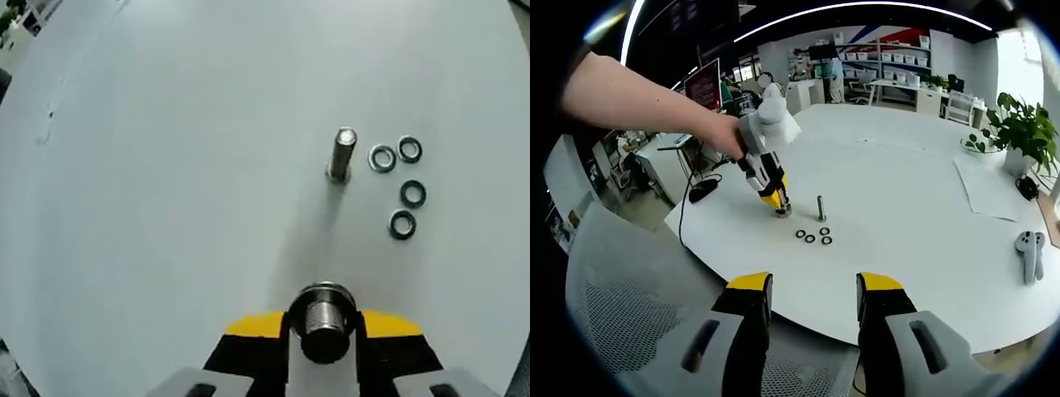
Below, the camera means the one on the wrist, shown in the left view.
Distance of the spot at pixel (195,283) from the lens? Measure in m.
About 0.174 m from the camera.

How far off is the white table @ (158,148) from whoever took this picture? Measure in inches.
Depth: 7.9 in.

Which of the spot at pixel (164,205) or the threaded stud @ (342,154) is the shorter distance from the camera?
The threaded stud @ (342,154) is nearer.

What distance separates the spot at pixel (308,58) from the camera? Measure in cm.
The depth is 18.8 cm.

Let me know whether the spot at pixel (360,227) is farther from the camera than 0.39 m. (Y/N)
N

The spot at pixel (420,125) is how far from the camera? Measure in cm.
16.0 cm or so.

